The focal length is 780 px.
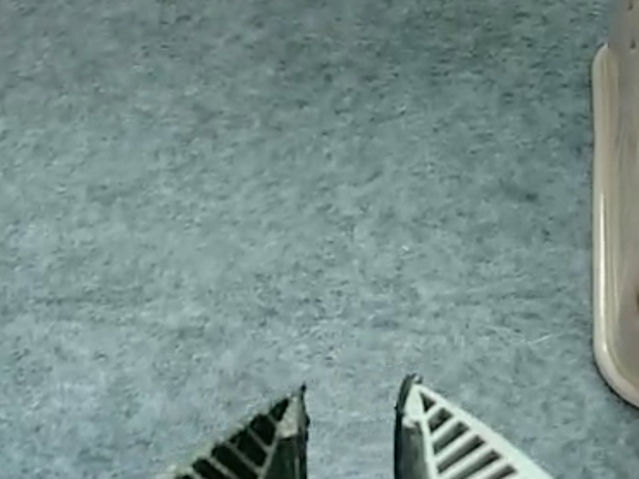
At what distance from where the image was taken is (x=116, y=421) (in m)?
0.215

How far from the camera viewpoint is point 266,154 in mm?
269

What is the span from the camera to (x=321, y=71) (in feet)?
0.955

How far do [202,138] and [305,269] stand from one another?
72mm

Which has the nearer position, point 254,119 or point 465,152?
point 465,152

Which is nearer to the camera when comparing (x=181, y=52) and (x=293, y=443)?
(x=293, y=443)

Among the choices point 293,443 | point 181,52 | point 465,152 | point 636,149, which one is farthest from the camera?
point 181,52

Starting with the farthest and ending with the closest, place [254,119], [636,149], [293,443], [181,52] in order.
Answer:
1. [181,52]
2. [254,119]
3. [636,149]
4. [293,443]

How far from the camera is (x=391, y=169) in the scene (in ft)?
0.840

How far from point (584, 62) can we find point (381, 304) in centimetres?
11.9

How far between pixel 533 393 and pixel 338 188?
93 mm

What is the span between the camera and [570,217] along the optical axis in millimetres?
234

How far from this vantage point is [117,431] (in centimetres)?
21.3

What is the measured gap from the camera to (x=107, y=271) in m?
0.249

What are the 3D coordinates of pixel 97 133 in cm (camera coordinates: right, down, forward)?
(-8.0, -3.8, 28.9)

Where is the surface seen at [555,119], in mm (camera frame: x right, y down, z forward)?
(78, -39, 259)

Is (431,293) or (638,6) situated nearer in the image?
(638,6)

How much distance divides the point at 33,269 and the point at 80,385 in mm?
49

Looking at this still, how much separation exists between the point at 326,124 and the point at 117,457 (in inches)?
5.16

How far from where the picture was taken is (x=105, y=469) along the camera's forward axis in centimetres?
20.7

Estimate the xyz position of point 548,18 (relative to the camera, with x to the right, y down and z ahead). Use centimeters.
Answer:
(8.4, -8.1, 29.0)

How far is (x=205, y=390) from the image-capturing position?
0.216m

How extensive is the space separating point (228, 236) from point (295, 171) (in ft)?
0.108
